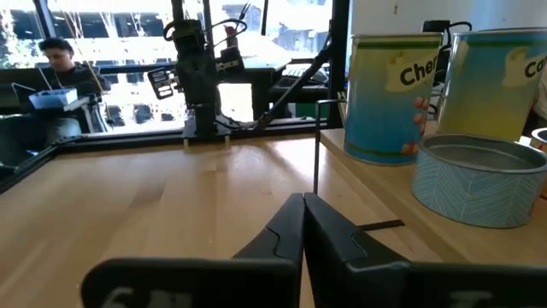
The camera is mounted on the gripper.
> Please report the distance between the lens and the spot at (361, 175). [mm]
223 mm
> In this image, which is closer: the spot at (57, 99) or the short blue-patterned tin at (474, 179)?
the short blue-patterned tin at (474, 179)
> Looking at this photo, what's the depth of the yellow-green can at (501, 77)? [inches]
8.5 in
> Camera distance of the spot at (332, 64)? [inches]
29.8 in
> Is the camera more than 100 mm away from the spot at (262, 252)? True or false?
false
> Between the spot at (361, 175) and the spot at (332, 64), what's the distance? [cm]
60.4 cm
